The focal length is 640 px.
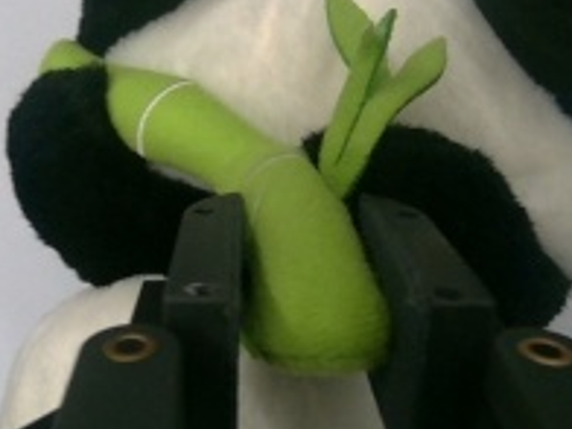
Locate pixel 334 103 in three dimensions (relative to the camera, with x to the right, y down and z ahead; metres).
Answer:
(0.010, -0.025, 0.141)

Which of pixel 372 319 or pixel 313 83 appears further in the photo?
pixel 313 83

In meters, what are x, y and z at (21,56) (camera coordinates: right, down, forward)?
(-0.114, -0.068, 0.263)

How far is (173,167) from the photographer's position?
0.481ft

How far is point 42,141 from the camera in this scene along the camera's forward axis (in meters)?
0.145

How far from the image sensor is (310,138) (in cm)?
13.9

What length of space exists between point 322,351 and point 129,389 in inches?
1.22

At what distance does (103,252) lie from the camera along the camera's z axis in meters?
0.153

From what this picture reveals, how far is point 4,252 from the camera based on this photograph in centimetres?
23.9

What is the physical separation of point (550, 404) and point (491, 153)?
9.1cm

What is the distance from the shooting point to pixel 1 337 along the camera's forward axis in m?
0.230

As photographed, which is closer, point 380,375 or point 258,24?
point 380,375

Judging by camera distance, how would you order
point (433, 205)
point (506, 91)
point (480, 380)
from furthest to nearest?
point (506, 91), point (433, 205), point (480, 380)

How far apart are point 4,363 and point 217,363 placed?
0.184 metres

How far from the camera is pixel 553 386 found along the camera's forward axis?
66 millimetres

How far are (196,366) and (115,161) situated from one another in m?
0.084

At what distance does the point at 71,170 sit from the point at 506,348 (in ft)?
0.353

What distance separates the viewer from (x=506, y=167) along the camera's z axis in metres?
0.146

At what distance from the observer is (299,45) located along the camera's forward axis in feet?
0.487

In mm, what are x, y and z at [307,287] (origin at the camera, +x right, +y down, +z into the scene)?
(3, 10, 89)

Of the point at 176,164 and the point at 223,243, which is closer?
the point at 223,243

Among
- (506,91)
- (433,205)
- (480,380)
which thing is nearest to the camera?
(480,380)

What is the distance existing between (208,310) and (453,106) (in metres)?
0.092
